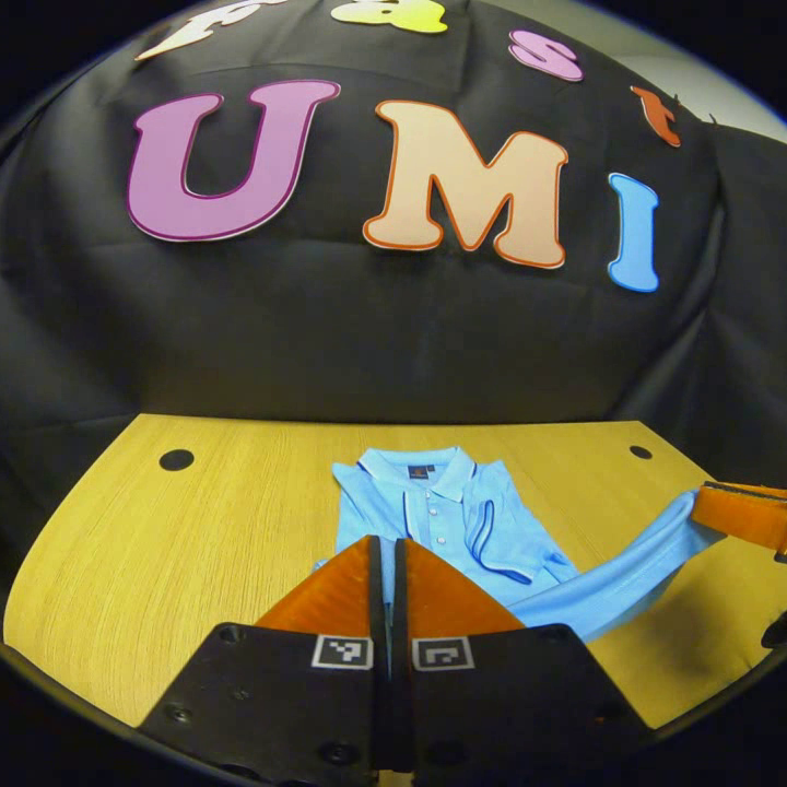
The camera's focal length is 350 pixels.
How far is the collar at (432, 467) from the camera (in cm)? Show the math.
True size ≈ 15.6 cm
Edges: (367, 451), (471, 477)
Apparent size = √((471 − 367)² + (477 − 451)²) = 107 px
Depth = focal length × true size ÷ apparent size = 350 × 15.6 ÷ 107 = 51.0 cm
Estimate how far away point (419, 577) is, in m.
0.107
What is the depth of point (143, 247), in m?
0.356
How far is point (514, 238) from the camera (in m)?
0.450
